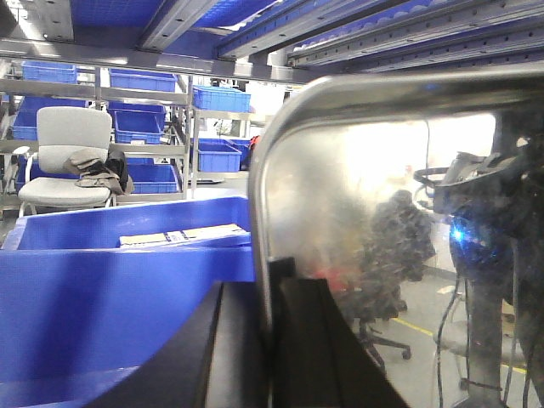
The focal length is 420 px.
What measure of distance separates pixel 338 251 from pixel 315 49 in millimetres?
815

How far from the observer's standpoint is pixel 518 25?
0.634 meters

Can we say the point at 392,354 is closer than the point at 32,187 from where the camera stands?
Yes

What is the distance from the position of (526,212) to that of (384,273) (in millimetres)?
62

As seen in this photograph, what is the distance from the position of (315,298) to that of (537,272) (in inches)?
4.59

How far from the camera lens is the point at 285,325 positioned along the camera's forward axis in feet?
0.298

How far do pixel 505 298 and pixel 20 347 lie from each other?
0.579 metres

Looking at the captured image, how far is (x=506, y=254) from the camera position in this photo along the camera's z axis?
0.164 m

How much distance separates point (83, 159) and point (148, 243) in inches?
80.89

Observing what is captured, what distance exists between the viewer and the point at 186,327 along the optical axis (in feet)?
0.295

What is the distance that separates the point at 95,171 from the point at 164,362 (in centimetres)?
283.8

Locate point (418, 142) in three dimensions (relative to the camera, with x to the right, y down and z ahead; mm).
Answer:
(57, -16, 155)

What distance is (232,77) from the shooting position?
1.185 meters

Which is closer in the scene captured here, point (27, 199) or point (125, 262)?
point (125, 262)

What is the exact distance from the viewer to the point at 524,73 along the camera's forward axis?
15.7 centimetres

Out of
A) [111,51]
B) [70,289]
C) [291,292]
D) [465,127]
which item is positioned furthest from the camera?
[111,51]

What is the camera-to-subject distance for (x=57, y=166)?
2711mm

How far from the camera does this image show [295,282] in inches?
4.13

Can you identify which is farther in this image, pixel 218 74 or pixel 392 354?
pixel 218 74

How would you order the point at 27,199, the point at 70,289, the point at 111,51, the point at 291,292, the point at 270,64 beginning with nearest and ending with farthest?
1. the point at 291,292
2. the point at 70,289
3. the point at 111,51
4. the point at 270,64
5. the point at 27,199

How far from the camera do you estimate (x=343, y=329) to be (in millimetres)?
88

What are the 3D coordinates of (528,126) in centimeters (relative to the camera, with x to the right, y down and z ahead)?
(10.3, -2.3, 16.4)

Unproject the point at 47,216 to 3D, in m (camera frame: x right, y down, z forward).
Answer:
(-0.428, 0.061, 0.843)
